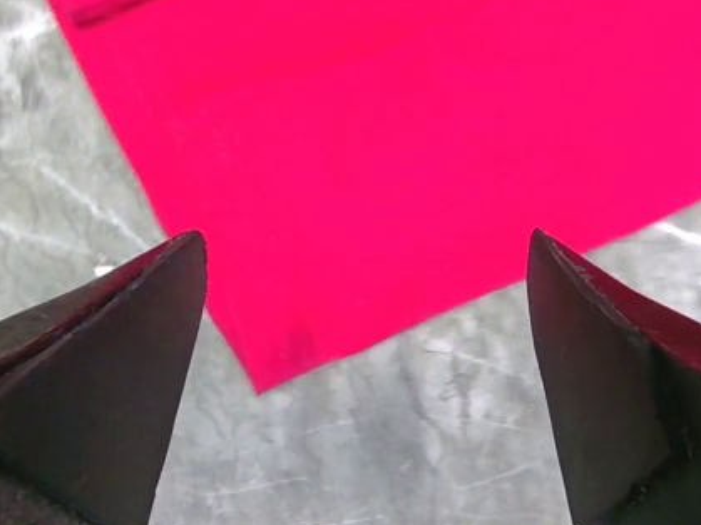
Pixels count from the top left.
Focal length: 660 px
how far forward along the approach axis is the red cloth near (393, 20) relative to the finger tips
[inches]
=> ~4.2 in
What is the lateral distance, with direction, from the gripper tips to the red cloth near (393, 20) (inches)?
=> 0.3 in right
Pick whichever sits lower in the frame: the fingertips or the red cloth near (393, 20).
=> the fingertips
